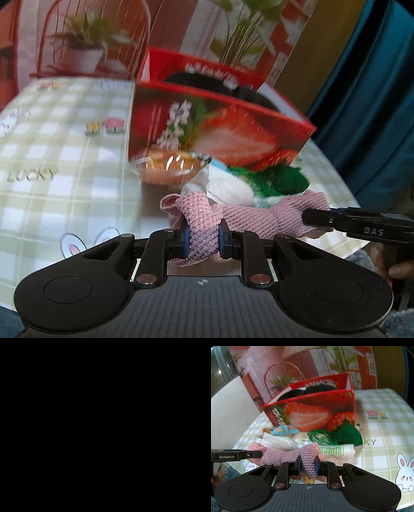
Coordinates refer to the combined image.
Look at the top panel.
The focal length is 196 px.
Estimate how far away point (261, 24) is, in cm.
48.7
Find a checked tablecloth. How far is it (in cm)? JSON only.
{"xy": [65, 161], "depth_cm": 22.6}
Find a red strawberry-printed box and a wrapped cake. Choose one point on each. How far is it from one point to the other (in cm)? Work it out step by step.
Red strawberry-printed box: at (222, 122), depth ~ 25.7 cm
Wrapped cake: at (171, 166), depth ~ 21.5 cm
Difference across the image ~ 8.7 cm
Depth difference = 25.7 - 21.5 = 4.2 cm
Distance = sqrt(difference across the image**2 + depth difference**2) = sqrt(8.7**2 + 4.2**2) = 9.7 cm
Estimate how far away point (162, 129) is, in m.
0.247
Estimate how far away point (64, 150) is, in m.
0.237
